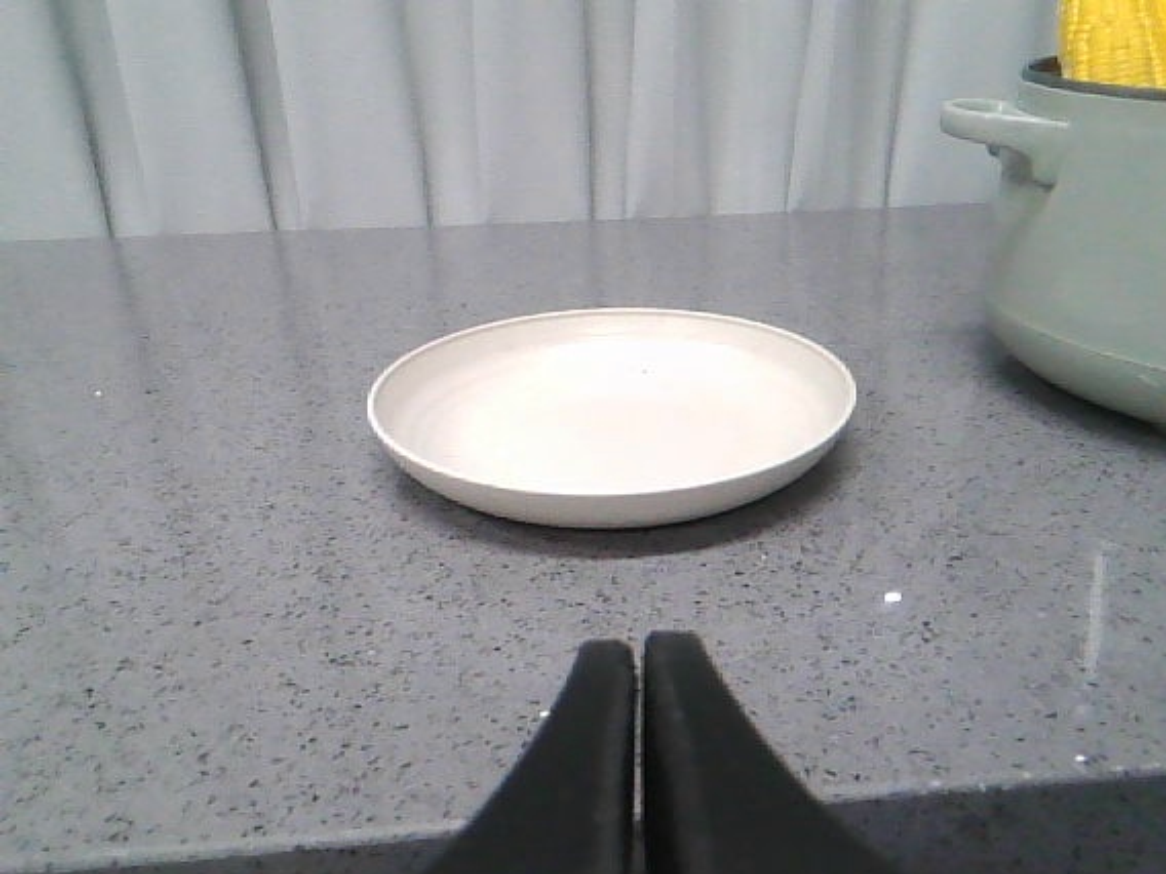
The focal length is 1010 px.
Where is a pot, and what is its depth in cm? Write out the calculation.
Pixel: (1152, 277)
Opposite edges: (1126, 89), (1126, 411)
Apparent size = 411 − 89 = 322 px
True size ≈ 12.2 cm
Depth = focal length × true size / apparent size = 1010 × 12.2 / 322 = 38.3 cm
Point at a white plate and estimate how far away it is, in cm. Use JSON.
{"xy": [608, 415], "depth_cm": 43.9}
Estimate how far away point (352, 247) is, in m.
0.746
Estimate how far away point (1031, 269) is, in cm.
42.8
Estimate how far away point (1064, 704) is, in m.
0.273
